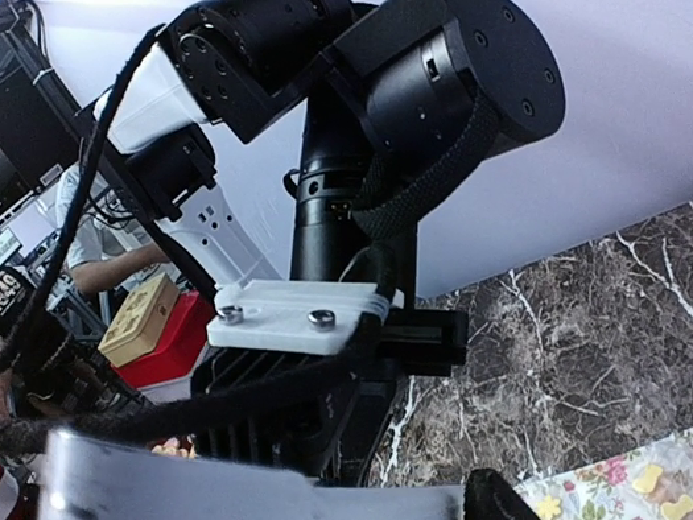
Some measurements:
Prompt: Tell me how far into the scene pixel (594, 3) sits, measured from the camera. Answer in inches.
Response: ~16.8in

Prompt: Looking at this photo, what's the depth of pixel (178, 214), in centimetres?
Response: ~39.6cm

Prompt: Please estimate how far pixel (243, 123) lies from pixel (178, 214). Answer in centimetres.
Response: ~23.7cm

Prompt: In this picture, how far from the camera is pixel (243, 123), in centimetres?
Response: ~18.7cm

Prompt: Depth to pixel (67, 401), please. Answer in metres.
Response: ~2.707m

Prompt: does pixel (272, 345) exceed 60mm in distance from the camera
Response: Yes

